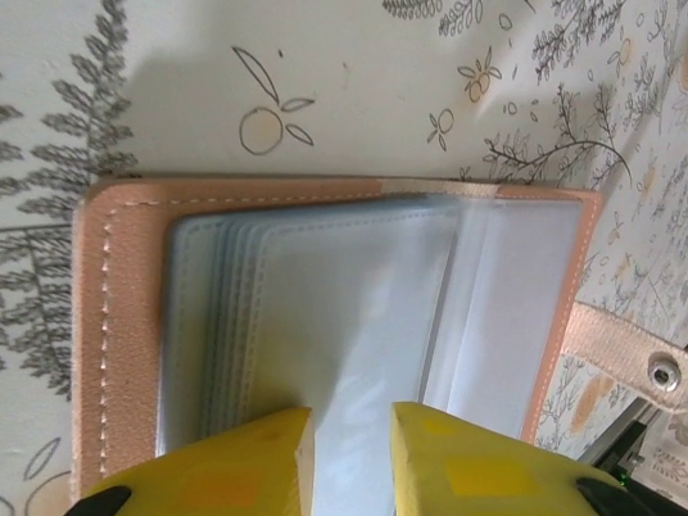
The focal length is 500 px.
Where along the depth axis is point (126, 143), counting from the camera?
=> Roughly 69 millimeters from the viewpoint.
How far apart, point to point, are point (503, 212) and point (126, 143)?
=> Roughly 91 millimeters.
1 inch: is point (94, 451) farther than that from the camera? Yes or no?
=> Yes
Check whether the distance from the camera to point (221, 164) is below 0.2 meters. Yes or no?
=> Yes
